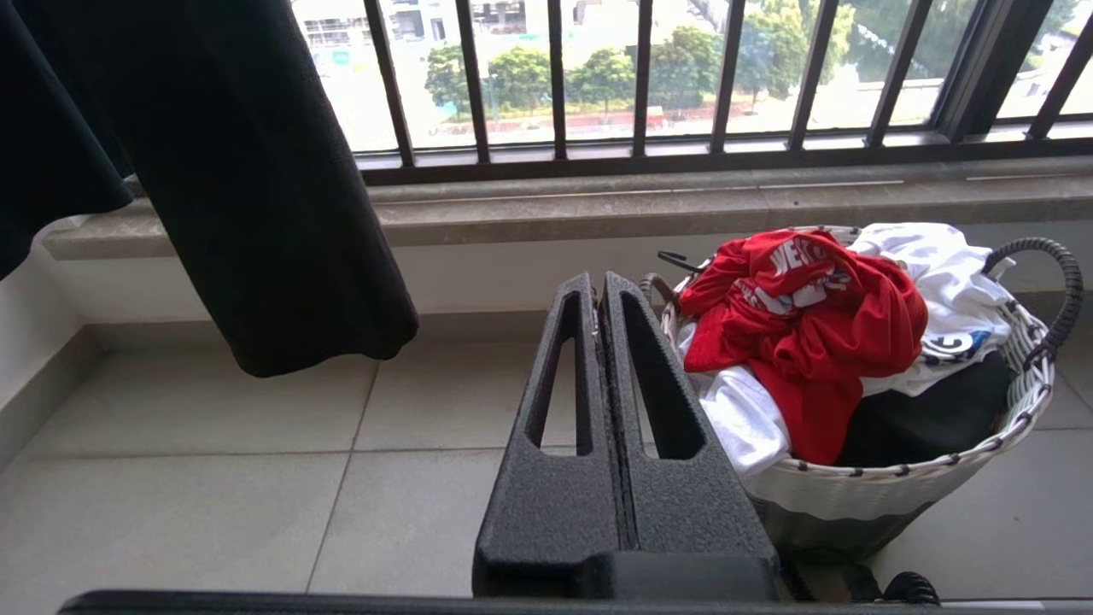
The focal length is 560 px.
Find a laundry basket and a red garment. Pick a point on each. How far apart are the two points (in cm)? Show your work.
Laundry basket: pixel (844, 509), depth ≈ 52.1 cm
Red garment: pixel (814, 313), depth ≈ 50.5 cm
Gap across the image ≈ 19.0 cm
Depth gap = 52.1 − 50.5 = 1.6 cm
Straight-line distance = √(gap across the image² + depth gap²) = √(19.0² + 1.6²) = 19.1 cm
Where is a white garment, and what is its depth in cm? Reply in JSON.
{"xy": [927, 246], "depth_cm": 62.6}
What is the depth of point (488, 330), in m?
1.041
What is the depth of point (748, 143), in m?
0.891
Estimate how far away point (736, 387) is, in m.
0.521
